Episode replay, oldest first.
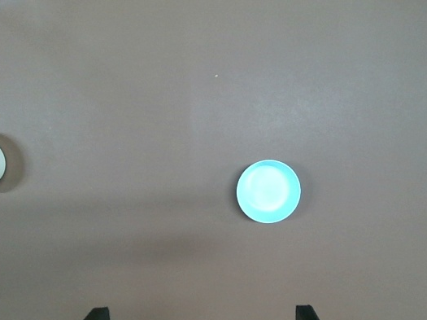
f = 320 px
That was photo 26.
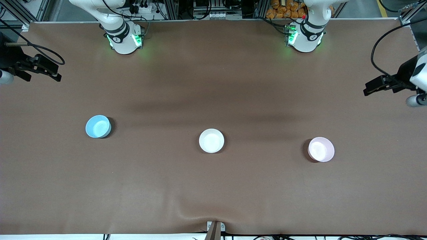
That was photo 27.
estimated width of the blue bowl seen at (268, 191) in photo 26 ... 124 millimetres.
